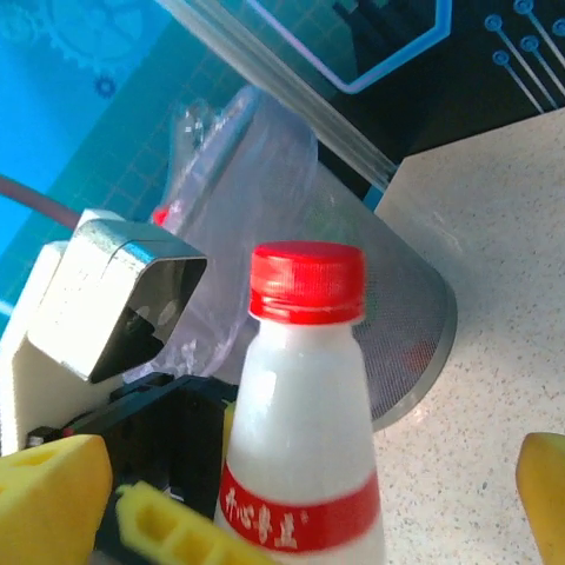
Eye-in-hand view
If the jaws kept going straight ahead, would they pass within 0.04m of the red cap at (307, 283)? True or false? true
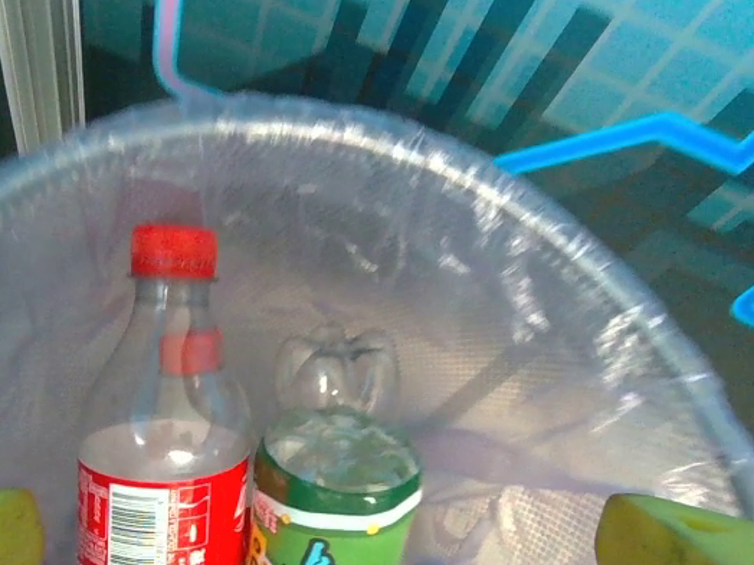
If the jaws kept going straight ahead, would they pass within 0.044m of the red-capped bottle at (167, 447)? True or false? false
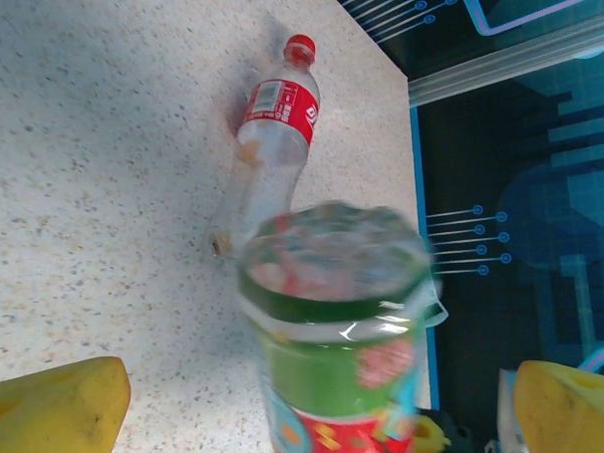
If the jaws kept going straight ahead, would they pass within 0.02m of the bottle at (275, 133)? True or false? false
